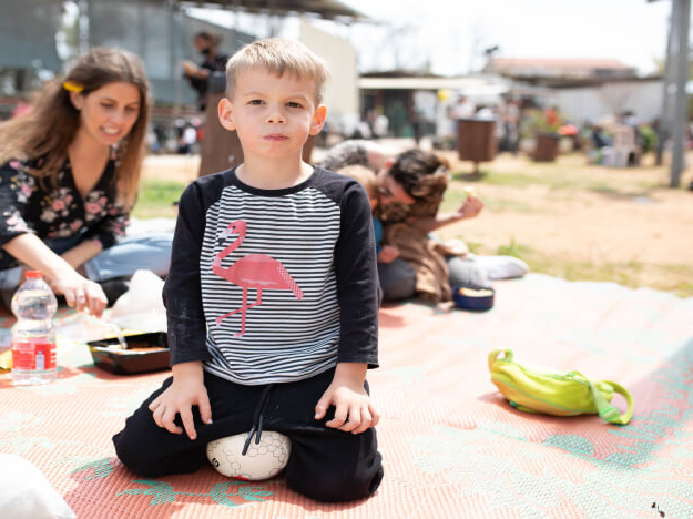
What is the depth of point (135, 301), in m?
3.336
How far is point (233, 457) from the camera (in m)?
1.784
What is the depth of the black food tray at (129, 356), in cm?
272.7
